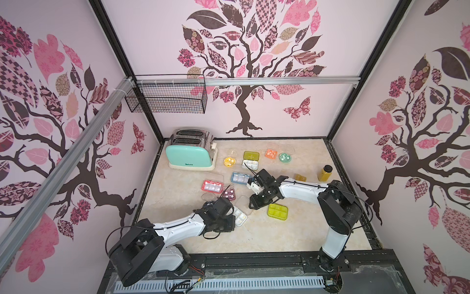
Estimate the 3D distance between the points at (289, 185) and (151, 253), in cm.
45.9
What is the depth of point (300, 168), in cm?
109.0
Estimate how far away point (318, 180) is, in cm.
102.2
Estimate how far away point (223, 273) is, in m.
0.734
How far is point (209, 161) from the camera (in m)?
1.008
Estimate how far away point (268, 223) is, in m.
0.870
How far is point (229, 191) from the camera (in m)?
0.969
